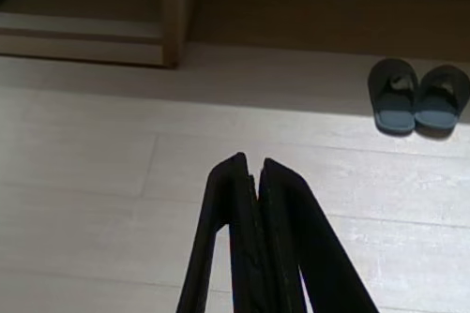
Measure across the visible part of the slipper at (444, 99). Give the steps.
Physical size: about 10.7 cm
Edges: (418, 87), (463, 109)
Apparent size = sqrt((463 - 418)^2 + (109 - 87)^2) = 50 px
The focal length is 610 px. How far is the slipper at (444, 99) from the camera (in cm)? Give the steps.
Depth = focal length * physical size / apparent size = 610 * 10.7 / 50 = 130.5 cm
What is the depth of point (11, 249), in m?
0.988
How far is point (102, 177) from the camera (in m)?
1.127
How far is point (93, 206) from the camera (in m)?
1.070
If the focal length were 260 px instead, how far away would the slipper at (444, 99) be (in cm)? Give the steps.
Depth = focal length * physical size / apparent size = 260 * 10.7 / 50 = 55.6 cm
